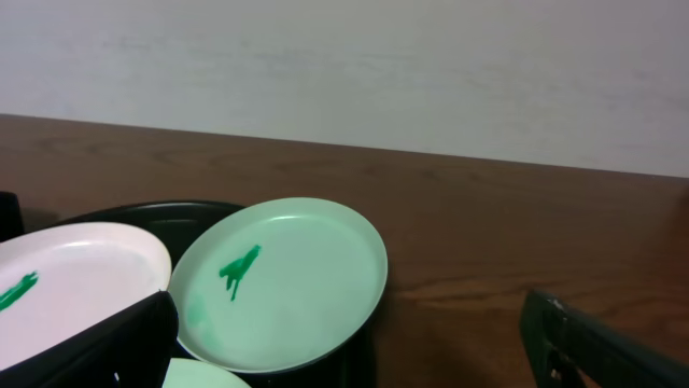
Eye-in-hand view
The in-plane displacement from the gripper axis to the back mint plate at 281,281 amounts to 5.4 cm left and 12.7 cm down.
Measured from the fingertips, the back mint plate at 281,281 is 22.2 cm away.
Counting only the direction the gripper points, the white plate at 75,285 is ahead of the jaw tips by 17.1 cm.
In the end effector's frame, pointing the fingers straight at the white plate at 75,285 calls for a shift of 23.7 cm left and 13.1 cm down.
